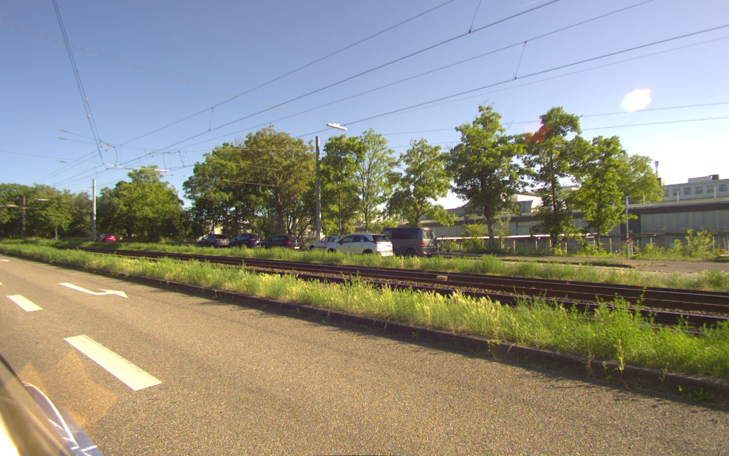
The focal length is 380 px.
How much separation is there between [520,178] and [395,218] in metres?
17.0

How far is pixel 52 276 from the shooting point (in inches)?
554

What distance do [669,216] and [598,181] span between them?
2012 centimetres

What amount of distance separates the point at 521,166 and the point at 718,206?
77.3 ft

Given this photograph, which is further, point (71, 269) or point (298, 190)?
point (298, 190)

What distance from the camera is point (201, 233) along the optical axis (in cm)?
5600

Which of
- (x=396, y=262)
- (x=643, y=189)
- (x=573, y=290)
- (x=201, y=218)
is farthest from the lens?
(x=643, y=189)

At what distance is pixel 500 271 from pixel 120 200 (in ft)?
263

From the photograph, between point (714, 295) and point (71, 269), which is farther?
point (71, 269)

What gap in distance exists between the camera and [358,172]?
35.3 m

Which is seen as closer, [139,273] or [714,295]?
[714,295]

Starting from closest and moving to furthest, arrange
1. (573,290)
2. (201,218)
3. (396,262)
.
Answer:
(573,290), (396,262), (201,218)

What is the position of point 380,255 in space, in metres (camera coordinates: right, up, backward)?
(0.91, -1.20, -16.13)

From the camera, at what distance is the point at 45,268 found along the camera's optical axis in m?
18.0

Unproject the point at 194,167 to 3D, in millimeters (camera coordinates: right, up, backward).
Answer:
(-20480, 7202, -47135)

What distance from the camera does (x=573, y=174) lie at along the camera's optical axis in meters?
27.4

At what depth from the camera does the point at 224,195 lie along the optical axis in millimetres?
47062

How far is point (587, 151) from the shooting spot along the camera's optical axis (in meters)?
22.6

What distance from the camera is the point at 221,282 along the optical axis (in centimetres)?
908

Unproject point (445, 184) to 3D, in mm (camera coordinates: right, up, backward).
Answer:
(7584, 3532, -33034)

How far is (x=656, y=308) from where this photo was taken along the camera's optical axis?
281 inches

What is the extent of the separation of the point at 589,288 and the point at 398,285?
4954 millimetres

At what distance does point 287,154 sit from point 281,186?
4.77 meters
